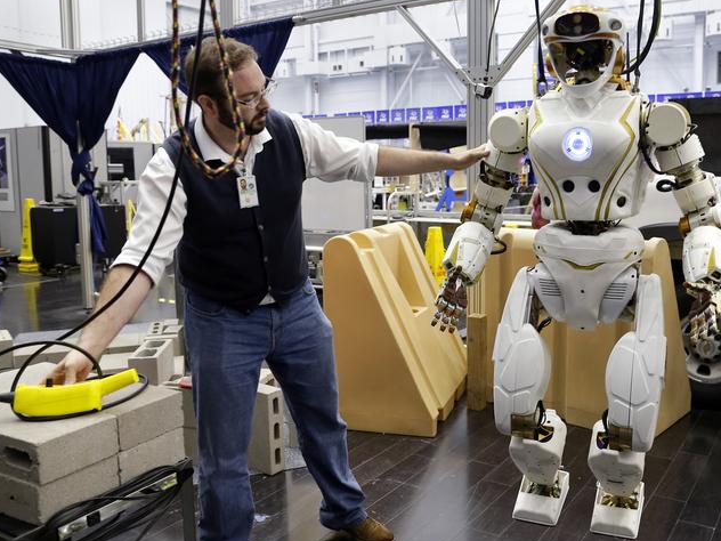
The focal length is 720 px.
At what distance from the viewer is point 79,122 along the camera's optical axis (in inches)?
295

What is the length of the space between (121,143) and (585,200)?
11757 millimetres

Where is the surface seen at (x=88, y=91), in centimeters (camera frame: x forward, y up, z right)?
(750, 185, -282)

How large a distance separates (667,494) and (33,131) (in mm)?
10884

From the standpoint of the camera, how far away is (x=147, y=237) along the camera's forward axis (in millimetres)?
2129

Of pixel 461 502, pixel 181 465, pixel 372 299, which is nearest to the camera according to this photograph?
pixel 181 465

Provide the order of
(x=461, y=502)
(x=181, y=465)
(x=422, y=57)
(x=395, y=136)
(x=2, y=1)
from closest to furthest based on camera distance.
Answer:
(x=181, y=465), (x=461, y=502), (x=395, y=136), (x=2, y=1), (x=422, y=57)

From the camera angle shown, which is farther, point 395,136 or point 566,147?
point 395,136

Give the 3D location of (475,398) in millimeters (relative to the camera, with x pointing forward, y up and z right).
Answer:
(4489, -796, 711)

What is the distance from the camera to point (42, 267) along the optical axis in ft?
35.1

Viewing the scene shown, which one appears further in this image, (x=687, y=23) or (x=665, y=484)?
(x=687, y=23)

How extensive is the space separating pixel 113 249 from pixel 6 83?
7214 mm

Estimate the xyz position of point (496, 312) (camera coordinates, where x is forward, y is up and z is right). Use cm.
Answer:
(447, -26, 84)

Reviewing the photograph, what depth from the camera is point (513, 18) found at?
1619 centimetres

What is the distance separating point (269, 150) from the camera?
2.36 metres

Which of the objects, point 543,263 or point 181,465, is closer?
point 181,465

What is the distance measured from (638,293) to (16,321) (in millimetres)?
6837

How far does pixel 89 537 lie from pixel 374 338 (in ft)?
7.64

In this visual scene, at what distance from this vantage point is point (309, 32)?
1973 centimetres

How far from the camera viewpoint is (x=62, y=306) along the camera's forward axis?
8239 millimetres

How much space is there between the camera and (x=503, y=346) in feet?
7.90

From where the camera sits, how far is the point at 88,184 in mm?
7643

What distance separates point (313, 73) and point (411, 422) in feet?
54.0
